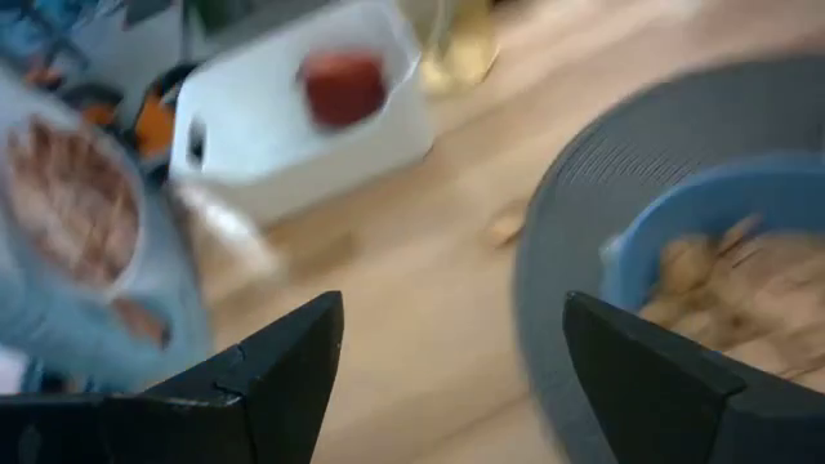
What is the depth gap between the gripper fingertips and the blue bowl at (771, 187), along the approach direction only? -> Approx. 3.6 in
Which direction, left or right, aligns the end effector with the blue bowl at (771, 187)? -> Right
